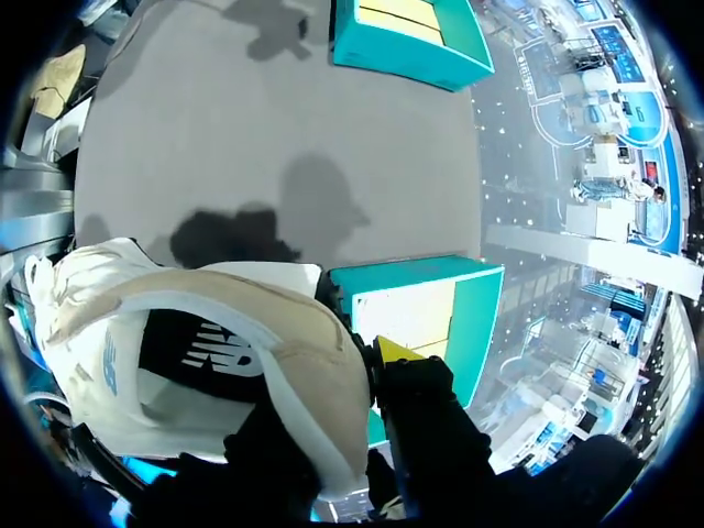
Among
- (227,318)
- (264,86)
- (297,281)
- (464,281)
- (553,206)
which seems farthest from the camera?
(553,206)

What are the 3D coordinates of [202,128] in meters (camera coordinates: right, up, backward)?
(-0.272, 0.221, -0.302)

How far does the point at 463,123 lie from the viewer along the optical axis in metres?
0.46

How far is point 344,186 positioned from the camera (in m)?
0.40

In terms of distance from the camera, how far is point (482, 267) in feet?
1.24

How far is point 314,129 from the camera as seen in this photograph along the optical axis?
1.206ft

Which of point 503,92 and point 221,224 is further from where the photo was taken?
point 503,92

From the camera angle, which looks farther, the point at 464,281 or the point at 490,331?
the point at 464,281

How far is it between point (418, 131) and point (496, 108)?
31.9 cm

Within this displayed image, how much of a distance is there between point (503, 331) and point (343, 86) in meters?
0.82

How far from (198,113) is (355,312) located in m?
0.43

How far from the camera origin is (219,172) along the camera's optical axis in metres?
0.33

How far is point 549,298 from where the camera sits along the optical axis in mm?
733

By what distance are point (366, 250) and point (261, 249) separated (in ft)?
0.63

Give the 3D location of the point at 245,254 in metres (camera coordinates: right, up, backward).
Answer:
(-0.191, -0.002, -0.370)

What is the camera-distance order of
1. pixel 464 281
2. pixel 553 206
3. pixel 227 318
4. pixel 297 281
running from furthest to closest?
1. pixel 553 206
2. pixel 464 281
3. pixel 297 281
4. pixel 227 318

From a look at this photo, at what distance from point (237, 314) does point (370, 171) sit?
39.0 cm

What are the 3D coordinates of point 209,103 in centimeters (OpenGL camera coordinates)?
(-26.7, 27.0, -29.5)

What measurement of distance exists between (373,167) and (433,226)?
0.18 m

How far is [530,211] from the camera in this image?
0.58 metres

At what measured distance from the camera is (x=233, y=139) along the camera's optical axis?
327mm

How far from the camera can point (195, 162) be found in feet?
1.02

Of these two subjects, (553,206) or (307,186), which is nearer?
(307,186)
